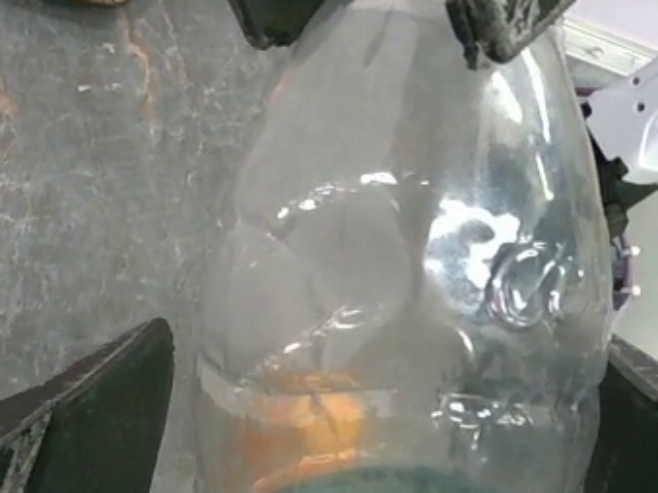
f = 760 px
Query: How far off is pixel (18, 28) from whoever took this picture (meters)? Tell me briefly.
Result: Pixel (18, 28) sits about 0.594 m away.
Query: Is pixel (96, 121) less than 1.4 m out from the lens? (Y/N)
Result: Y.
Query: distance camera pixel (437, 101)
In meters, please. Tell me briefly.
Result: 0.090 m or so.
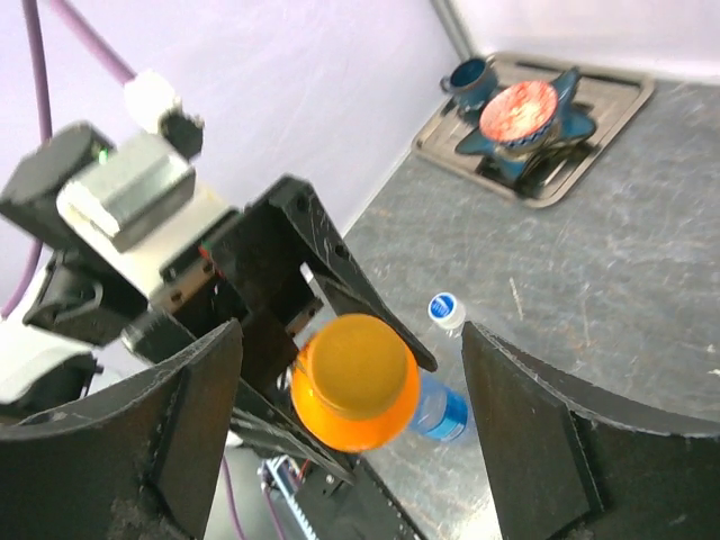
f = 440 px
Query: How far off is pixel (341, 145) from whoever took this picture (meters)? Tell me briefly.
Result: Pixel (341, 145) sits about 0.870 m away.
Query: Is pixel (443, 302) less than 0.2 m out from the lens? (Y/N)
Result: N.
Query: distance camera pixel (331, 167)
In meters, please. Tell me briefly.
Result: 0.876 m or so.
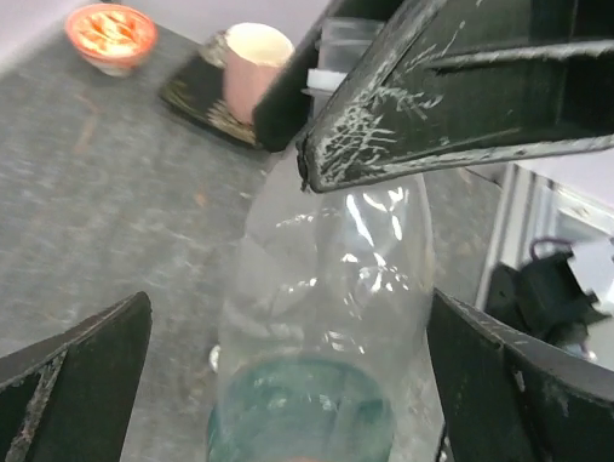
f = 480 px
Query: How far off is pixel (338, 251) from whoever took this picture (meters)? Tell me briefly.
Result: Pixel (338, 251) sits about 0.115 m away.
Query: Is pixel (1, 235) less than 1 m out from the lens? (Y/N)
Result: Y.
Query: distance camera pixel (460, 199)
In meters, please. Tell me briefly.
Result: 0.700 m or so.
